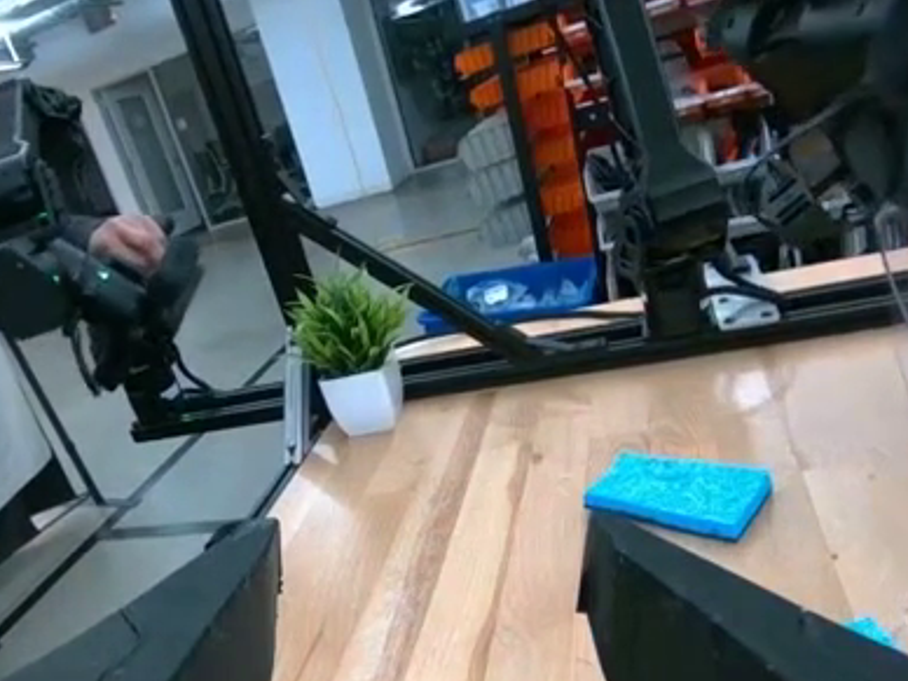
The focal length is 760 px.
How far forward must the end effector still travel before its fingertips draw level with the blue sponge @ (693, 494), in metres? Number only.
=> 0.344
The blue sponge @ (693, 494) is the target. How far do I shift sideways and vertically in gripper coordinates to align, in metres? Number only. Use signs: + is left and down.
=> -0.210, 0.163
